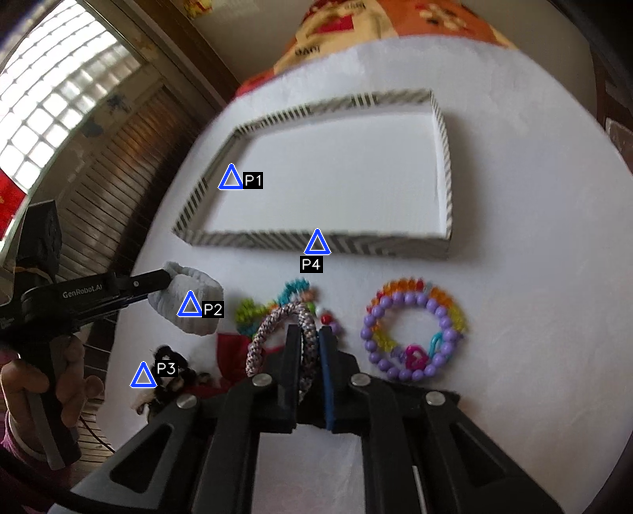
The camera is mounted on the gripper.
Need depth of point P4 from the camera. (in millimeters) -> 202 mm
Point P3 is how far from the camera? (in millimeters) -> 267 mm
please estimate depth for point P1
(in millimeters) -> 354 mm
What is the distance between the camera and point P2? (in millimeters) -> 188 mm
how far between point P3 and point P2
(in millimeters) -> 199 mm
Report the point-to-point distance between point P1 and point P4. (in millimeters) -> 235 mm
